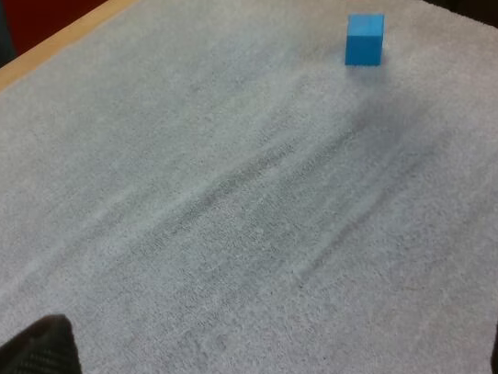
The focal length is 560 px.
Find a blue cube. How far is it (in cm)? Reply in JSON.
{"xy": [366, 39], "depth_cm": 60.7}
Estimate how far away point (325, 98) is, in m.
0.607
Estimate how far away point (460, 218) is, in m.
0.497
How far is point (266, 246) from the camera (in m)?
0.496
